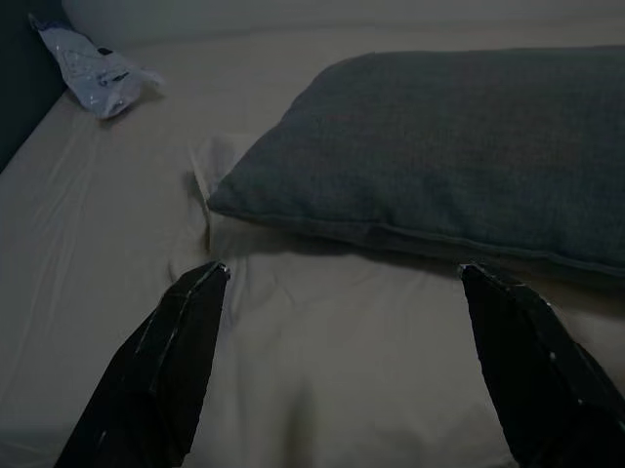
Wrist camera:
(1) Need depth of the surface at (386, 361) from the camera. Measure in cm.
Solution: The camera is 28.1 cm from the surface at (386, 361).
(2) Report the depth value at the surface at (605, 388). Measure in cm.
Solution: About 6.5 cm.
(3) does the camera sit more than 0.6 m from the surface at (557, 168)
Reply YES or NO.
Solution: NO
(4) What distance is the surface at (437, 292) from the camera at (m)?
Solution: The depth is 0.306 m.
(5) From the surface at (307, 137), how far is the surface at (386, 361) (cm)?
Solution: The distance is about 17.0 cm.
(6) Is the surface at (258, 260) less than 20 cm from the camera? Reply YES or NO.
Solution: NO
